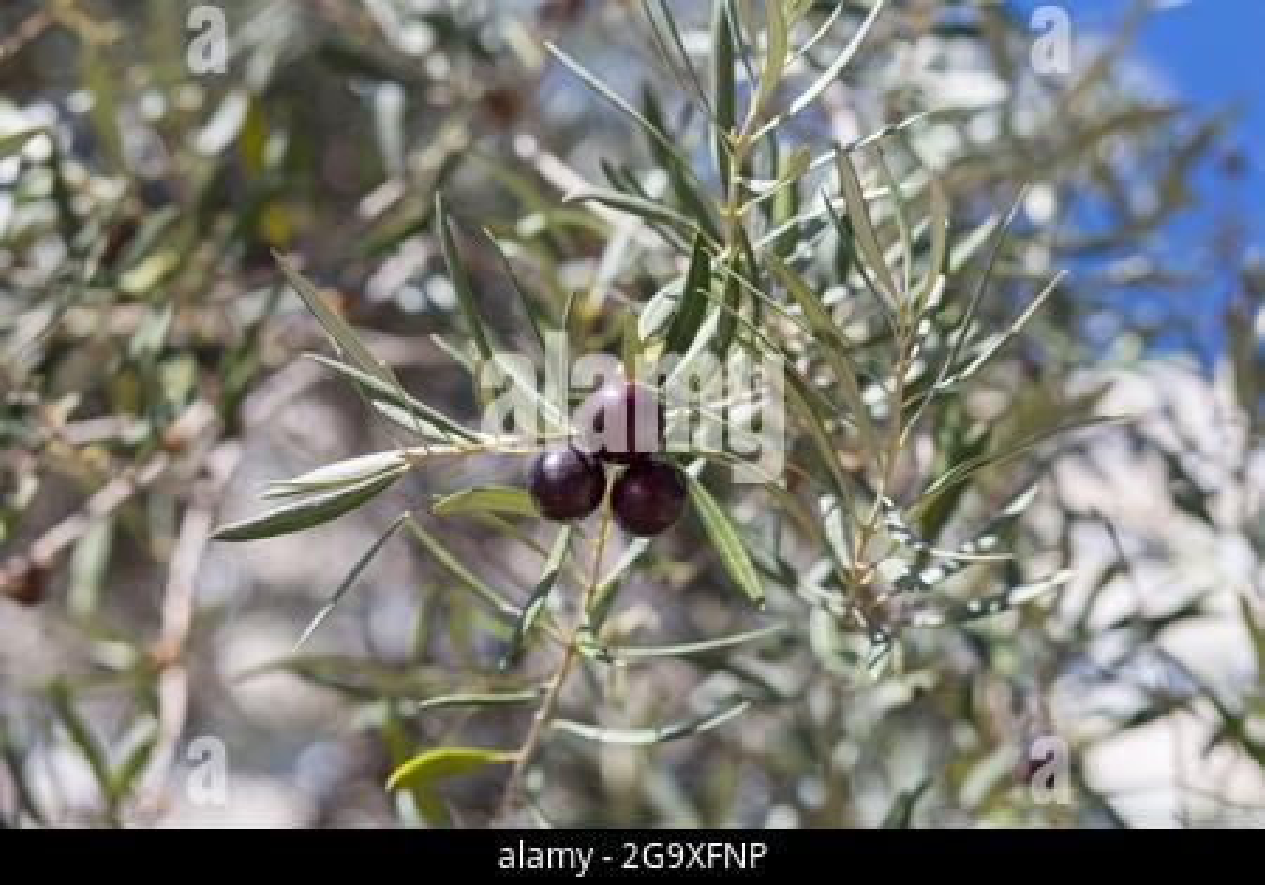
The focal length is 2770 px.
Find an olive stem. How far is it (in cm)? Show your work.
Location: (555, 681)
Edge pixels: (504, 818), (608, 504)
Size in the image = sqrt((608 - 504)^2 + (818 - 504)^2) = 331 px
Physical size ≈ 7.2 cm
Distance = focal length * physical size / size in the image = 2770 * 7.2 / 331 = 60.3 cm
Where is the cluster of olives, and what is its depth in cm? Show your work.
Location: (617, 445)
Edge pixels: (546, 518), (664, 417)
Size in the image = sqrt((664 - 546)^2 + (518 - 417)^2) = 155 px
Physical size ≈ 2.9 cm
Distance = focal length * physical size / size in the image = 2770 * 2.9 / 155 = 51.8 cm
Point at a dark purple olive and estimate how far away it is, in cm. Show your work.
Location: (622, 422)
Edge pixels: (577, 425), (664, 420)
Size in the image = sqrt((664 - 577)^2 + (425 - 420)^2) = 87 px
Physical size ≈ 1.6 cm
Distance = focal length * physical size / size in the image = 2770 * 1.6 / 87 = 50.9 cm
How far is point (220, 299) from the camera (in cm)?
78.6
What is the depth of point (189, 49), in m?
0.785
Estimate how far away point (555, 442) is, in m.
0.521
